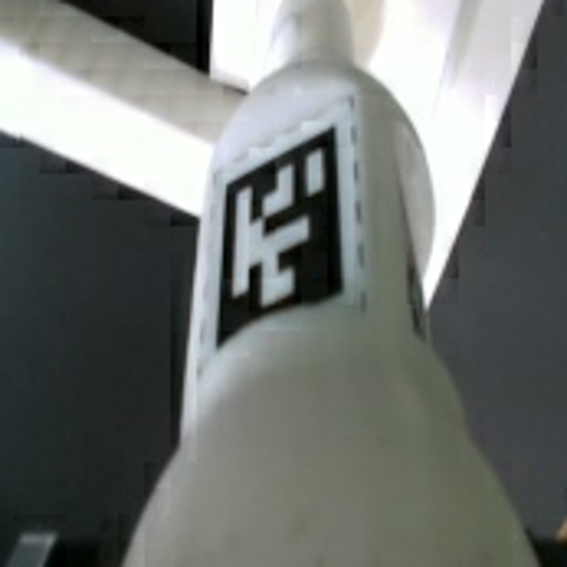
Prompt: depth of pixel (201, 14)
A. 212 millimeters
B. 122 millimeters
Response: A

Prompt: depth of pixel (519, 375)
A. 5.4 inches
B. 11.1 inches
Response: B

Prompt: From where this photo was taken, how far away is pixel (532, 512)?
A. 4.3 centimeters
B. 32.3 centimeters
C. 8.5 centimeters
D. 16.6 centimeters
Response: B

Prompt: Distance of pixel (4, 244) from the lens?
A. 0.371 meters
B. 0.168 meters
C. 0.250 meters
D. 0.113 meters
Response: C

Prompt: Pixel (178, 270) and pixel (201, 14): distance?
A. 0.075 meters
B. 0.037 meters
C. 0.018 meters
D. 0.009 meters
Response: A

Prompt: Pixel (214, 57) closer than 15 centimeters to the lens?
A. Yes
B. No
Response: B

